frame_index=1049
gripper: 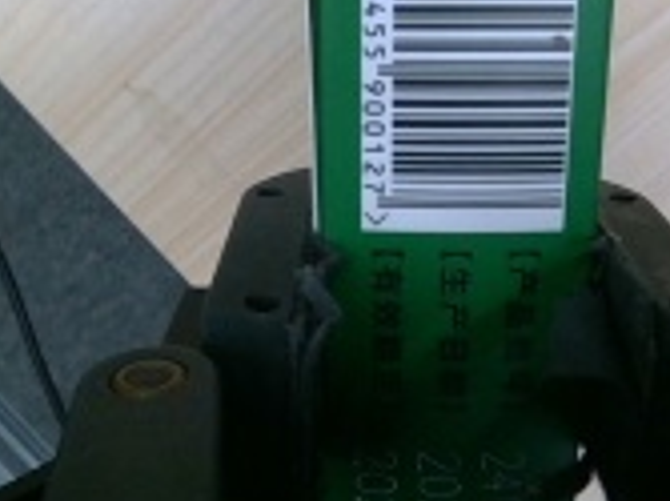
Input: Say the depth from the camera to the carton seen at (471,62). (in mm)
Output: It's roughly 85 millimeters from the lens.
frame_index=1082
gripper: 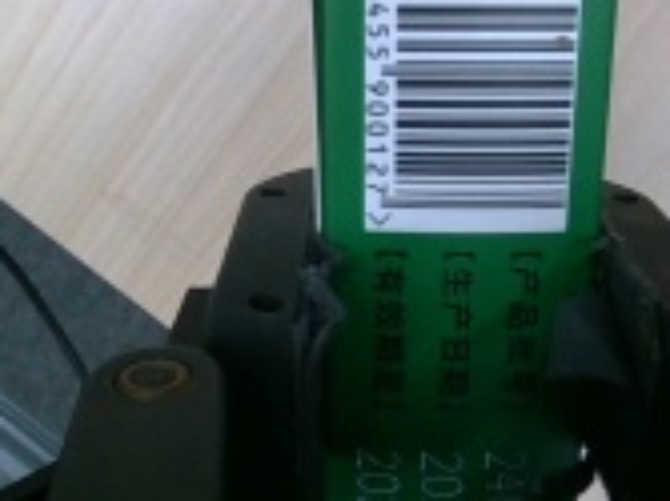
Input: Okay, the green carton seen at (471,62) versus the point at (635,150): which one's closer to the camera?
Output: The green carton seen at (471,62) sits closer.
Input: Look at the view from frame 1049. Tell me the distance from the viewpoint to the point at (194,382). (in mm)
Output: About 73 millimeters from the camera.
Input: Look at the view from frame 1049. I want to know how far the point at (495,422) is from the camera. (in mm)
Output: Estimated at 96 millimeters.
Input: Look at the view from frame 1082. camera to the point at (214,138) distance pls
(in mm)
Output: 328 millimeters.
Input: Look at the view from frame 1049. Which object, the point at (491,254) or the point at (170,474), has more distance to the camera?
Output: That would be the point at (491,254).
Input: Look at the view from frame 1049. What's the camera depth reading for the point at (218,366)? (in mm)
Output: About 79 millimeters from the camera.
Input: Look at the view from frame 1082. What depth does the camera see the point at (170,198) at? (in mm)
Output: Close to 339 millimeters.
